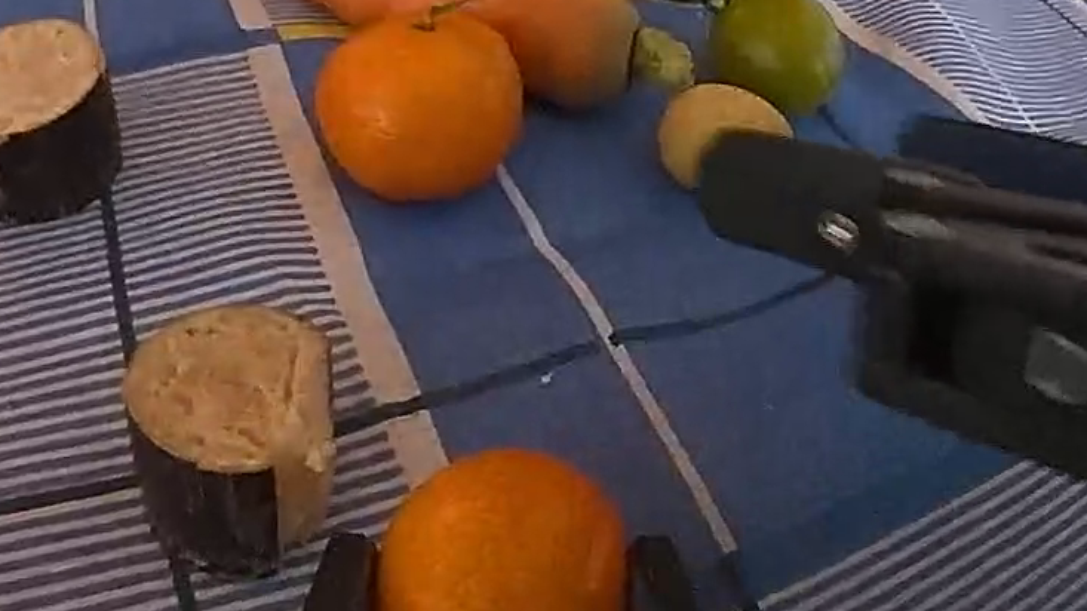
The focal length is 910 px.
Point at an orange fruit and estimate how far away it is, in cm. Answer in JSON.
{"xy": [499, 602], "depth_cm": 10.1}
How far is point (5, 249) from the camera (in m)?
0.16
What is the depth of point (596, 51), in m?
0.19
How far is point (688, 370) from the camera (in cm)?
15.9
